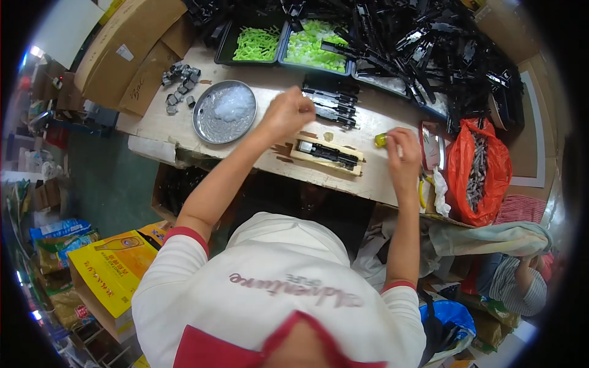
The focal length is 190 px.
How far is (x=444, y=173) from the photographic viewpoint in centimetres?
35.0

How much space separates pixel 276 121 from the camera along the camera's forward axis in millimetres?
257

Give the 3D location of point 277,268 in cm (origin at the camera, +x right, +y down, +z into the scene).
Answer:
(-1.4, 11.8, 22.7)

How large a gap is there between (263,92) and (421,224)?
774mm

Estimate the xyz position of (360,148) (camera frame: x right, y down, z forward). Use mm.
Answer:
(149, -61, 371)

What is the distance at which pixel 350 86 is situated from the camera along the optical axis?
35.9 centimetres

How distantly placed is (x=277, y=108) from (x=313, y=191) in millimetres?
380

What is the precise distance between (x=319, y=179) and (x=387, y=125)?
199mm

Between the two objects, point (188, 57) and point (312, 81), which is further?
point (188, 57)

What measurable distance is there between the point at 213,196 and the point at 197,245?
0.281ft

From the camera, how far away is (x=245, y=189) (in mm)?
564

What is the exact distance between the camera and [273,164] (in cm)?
37.5

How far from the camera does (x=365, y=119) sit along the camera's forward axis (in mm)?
371

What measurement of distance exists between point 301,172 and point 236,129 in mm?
165

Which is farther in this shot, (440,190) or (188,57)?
(188,57)

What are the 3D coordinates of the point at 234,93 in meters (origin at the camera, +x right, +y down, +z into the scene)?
(-0.117, -0.182, 0.370)

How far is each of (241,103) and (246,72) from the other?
3.82 inches

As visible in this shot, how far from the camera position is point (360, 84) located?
0.367 meters

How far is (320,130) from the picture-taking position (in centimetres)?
37.6

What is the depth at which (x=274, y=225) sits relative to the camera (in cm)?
39.9
